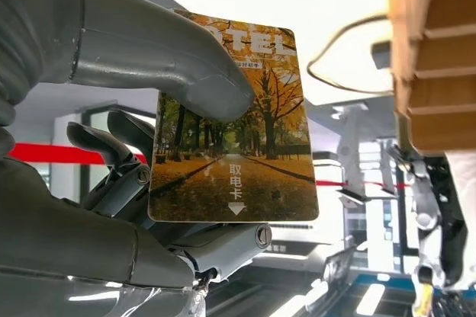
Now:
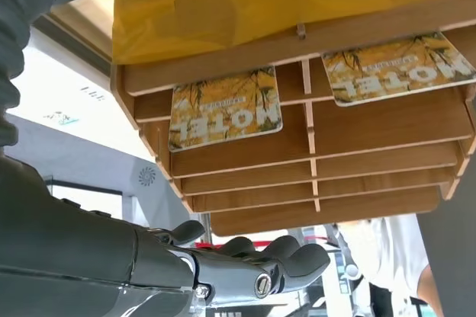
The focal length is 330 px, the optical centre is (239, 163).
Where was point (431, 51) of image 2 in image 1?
out of view
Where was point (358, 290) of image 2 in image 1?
[427, 241]
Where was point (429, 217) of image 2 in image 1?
out of view
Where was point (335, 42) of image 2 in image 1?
out of view
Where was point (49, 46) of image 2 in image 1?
out of view
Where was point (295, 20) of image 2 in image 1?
out of view
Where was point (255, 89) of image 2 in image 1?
out of view
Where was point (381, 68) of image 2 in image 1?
out of view
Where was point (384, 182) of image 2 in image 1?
out of view
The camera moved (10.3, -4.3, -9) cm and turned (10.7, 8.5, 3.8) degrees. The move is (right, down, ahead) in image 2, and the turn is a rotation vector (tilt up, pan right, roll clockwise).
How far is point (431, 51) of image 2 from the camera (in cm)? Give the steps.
Same point in image 1: out of view, so can't triangulate
Depth by eye ≈ 14.6 cm
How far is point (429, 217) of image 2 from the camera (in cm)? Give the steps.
Same point in image 1: out of view, so can't triangulate
Depth by eye ≈ 31.3 cm
